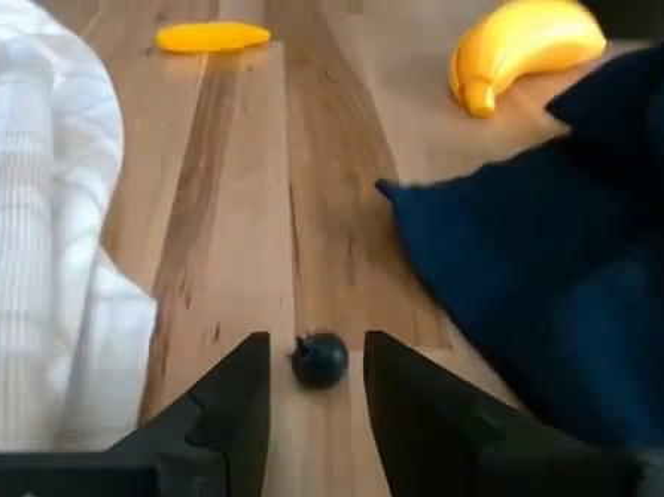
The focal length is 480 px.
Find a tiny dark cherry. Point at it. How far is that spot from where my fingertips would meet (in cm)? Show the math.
Where the fingertips would meet: at (322, 351), depth ≈ 10.9 cm
Tiny dark cherry: at (319, 359), depth ≈ 12.0 cm
Forward = object depth - fingertip depth = 12.0 - 10.9 = 1.1 cm
Right of the fingertips ≈ 0.0 cm
Down from the fingertips ≈ 0.4 cm
Distance = sqrt(forward^2 + right^2 + down^2) = sqrt(1.1^2 + 0.0^2 + 0.4^2) = 1.2 cm
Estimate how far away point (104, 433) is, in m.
0.10
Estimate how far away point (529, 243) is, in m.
0.16
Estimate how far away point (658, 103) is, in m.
0.15
